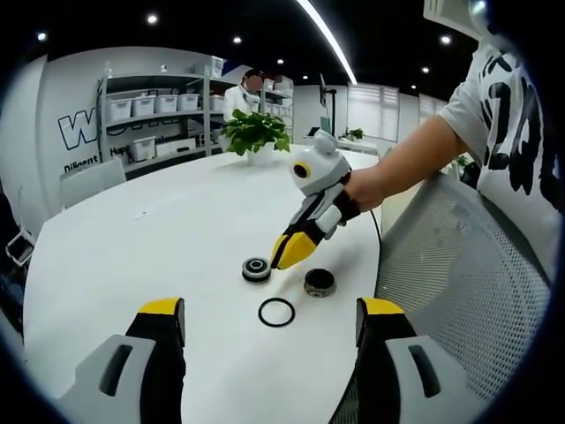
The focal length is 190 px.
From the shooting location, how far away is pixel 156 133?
7.027 feet

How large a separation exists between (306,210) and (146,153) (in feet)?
7.789

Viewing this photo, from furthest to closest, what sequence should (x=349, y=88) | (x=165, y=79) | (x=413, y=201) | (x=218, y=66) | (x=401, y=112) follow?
(x=349, y=88) > (x=401, y=112) > (x=218, y=66) > (x=165, y=79) > (x=413, y=201)

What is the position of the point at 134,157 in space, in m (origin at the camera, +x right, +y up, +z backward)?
(-1.762, 0.712, -1.741)

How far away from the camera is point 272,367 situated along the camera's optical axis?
0.145 m

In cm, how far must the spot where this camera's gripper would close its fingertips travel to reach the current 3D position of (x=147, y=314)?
8.5

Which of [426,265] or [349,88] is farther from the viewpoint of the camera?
[349,88]

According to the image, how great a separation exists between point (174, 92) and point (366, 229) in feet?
10.117

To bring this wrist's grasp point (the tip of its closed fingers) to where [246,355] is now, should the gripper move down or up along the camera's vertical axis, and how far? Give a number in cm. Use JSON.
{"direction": "down", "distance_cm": 9.1}

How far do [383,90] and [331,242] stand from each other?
584.4 cm

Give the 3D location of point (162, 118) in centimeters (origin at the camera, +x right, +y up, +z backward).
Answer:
(-146.5, 123.9, -184.2)

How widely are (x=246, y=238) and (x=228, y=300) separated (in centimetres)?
14.8

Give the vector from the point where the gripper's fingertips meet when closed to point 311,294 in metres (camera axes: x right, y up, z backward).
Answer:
(0.043, -0.049, -0.118)

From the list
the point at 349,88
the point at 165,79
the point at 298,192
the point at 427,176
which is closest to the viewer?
the point at 427,176

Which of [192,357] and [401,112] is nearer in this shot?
[192,357]

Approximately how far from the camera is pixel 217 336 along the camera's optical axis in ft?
0.570

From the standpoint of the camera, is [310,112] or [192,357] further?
[310,112]

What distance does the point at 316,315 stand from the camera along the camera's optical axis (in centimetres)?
20.5

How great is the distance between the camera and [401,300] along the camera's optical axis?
20.4 centimetres

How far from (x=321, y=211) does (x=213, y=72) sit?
9.607ft

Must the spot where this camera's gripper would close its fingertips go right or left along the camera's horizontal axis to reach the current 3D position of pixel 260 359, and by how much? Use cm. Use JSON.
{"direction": "left", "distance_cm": 2.0}

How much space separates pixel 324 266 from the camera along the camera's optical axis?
0.947 ft

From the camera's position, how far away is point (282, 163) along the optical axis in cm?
100.4

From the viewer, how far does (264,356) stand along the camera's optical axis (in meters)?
0.156

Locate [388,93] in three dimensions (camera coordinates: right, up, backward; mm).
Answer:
(3213, 3497, -3781)

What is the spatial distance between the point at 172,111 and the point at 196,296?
2373 mm

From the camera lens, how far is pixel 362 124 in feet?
14.946
